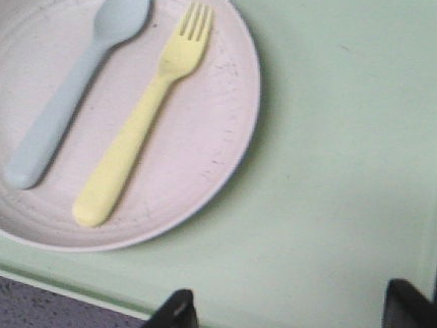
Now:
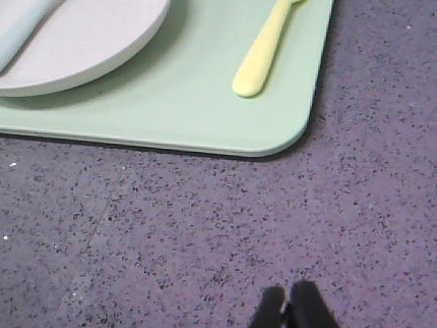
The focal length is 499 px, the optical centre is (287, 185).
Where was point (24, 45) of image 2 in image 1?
[63, 136]
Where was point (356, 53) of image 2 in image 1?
out of view
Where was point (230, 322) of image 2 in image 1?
out of view
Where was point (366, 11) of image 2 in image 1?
out of view
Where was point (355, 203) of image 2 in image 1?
out of view
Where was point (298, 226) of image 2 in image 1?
out of view
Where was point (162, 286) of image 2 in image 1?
out of view
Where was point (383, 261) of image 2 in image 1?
out of view
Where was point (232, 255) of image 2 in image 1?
out of view
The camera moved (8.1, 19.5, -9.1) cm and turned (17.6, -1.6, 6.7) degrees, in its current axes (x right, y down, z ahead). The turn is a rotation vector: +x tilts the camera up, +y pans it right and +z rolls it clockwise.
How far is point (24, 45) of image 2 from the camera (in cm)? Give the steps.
Match in image 1: (63, 136)
Lens distortion: small
With the camera's turn undone = (63, 136) rotated by (-17.6, 1.6, -6.7) degrees = (79, 317)
Disparity in y = 317 - 45 = 272 px
Pixels from centre = 317 - 185 = 132 px
Depth = (focal length * move down - pixels from centre * move ahead) / disparity = (499 * 19.5 - 132 * (-9.1)) / 272 = (9730.5 - (-1201.2)) / 272 = 10931.7 / 272 = 40.2 cm
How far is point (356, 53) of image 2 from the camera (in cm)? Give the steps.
Match in image 1: out of view, so can't triangulate
Depth by eye: about 37.9 cm
